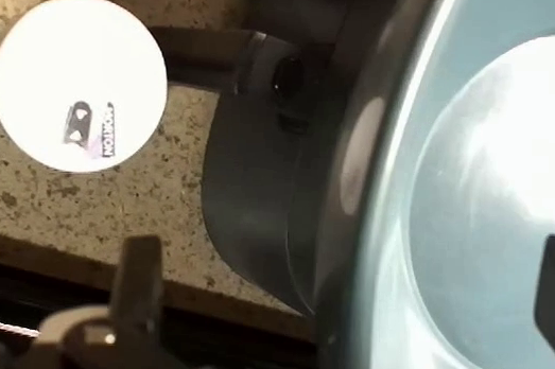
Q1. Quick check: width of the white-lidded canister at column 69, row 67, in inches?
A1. Probably around 3.3 inches.

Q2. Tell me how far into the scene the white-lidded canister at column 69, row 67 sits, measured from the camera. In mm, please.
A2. About 372 millimetres.

